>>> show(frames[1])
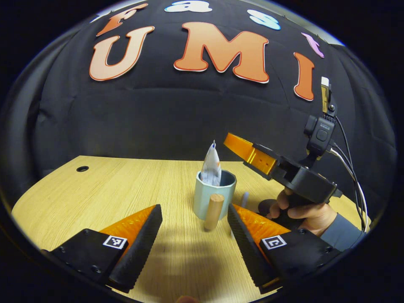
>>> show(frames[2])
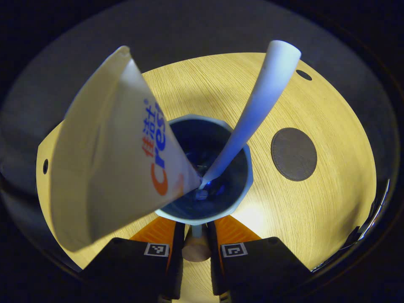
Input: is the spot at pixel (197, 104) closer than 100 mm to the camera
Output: No
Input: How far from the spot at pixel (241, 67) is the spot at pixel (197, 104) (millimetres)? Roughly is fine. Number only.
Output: 189
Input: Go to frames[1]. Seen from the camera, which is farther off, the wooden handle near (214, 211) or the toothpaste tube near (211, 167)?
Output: toothpaste tube
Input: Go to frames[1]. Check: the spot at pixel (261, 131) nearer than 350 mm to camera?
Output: No
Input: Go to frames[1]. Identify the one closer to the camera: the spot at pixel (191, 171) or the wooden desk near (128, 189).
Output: wooden desk near (128, 189)
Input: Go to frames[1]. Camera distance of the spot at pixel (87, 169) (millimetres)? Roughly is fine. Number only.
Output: 374
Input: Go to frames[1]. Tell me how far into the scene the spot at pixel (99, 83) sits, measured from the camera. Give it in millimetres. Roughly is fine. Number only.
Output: 360
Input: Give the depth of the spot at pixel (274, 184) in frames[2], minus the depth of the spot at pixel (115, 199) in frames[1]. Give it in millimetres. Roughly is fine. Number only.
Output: -60
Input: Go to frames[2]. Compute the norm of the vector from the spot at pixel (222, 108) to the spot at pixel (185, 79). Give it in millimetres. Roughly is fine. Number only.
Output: 128
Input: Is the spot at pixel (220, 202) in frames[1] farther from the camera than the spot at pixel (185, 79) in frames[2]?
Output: No
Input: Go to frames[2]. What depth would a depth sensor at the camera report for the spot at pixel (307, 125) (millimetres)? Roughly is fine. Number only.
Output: 234
